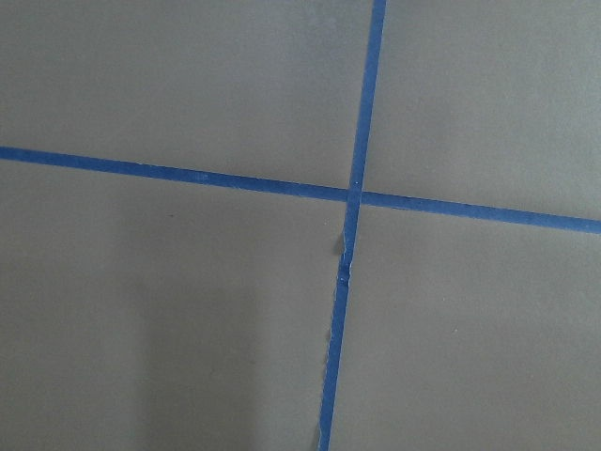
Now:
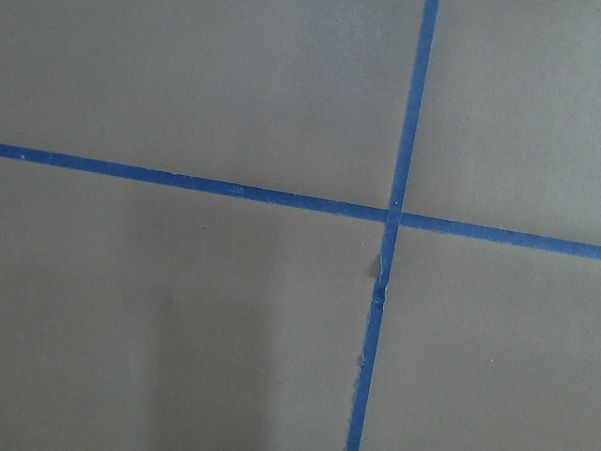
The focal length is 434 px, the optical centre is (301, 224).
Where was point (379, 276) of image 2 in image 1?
[343, 254]
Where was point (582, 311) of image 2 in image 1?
[541, 279]
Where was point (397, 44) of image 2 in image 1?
[350, 30]
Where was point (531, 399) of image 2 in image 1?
[496, 367]
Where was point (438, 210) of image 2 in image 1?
[396, 188]
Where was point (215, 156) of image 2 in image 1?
[179, 145]
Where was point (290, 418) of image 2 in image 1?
[263, 396]
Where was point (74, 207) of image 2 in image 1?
[44, 200]
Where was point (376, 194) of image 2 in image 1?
[336, 175]
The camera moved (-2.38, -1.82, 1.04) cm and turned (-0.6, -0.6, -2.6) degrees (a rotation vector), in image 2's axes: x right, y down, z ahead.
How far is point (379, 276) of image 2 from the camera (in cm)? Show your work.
Match in image 1: (343, 254)
Lens distortion: small
With the camera's turn undone = (343, 254) rotated by (0.6, 0.6, 2.6) degrees = (346, 251)
Shift in x = 346 - 379 = -33 px
Pixels from centre = 346 - 301 = 45 px
Depth = (focal length · move right - pixels from centre · move ahead) / shift = (434 · (-2.38) - 45 · 1.04) / (-33) = (-1032.92 - 46.8) / (-33) = -1079.72 / (-33) = 32.7 cm
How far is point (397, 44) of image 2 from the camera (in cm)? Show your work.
Match in image 1: (350, 30)
Lens distortion: small
With the camera's turn undone = (350, 30) rotated by (0.6, 0.6, 2.6) degrees = (364, 27)
Shift in x = 364 - 397 = -33 px
Pixels from centre = 364 - 301 = 63 px
Depth = (focal length · move right - pixels from centre · move ahead) / shift = (434 · (-2.38) - 63 · 1.04) / (-33) = (-1032.92 - 65.52) / (-33) = -1098.44 / (-33) = 33.3 cm
